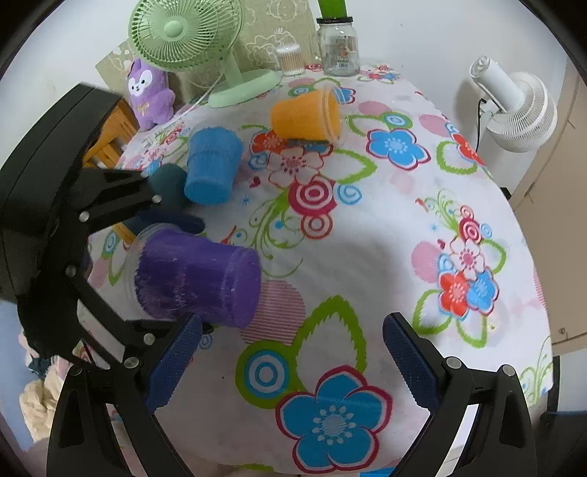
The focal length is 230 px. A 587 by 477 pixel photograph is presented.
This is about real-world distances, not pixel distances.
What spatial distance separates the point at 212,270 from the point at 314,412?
12.5 centimetres

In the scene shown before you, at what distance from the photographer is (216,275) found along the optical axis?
4.71 inches

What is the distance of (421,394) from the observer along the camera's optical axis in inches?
2.50

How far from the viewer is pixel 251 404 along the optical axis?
14.6 cm

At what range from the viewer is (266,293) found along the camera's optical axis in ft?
0.616

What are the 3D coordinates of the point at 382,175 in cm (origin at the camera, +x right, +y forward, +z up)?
(9.6, 21.8, 8.0)

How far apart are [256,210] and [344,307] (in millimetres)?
130

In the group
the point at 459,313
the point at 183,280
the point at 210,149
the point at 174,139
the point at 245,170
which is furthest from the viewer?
the point at 174,139

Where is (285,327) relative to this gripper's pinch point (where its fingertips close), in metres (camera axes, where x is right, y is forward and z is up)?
(-0.006, 0.042, -0.024)

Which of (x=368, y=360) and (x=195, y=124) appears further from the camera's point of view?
(x=195, y=124)

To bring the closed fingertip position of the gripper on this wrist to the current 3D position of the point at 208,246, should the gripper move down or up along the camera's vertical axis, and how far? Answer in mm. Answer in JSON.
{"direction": "up", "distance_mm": 39}

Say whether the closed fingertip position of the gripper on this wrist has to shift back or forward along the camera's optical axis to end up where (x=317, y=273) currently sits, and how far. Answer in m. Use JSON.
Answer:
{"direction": "forward", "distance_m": 0.056}

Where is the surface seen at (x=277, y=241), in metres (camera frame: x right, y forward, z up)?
(-0.013, 0.208, 0.009)

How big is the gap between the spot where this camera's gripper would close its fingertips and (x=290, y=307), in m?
0.049

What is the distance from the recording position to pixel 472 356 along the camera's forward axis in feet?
0.403

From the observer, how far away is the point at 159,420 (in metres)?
0.147

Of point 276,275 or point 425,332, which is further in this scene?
point 276,275

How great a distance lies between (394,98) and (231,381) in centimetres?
45.0

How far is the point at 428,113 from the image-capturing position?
10.22 inches

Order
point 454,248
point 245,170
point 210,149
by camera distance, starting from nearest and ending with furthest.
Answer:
point 454,248 → point 210,149 → point 245,170

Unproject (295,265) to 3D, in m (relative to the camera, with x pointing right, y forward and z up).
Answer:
(0.003, 0.193, -0.013)

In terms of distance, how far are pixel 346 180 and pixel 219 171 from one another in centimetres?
13.2

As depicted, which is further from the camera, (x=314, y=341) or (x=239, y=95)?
(x=239, y=95)

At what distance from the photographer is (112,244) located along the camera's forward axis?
0.897 ft

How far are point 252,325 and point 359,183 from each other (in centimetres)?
17.1

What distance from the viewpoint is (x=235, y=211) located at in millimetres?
237

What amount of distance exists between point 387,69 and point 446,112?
0.339 meters
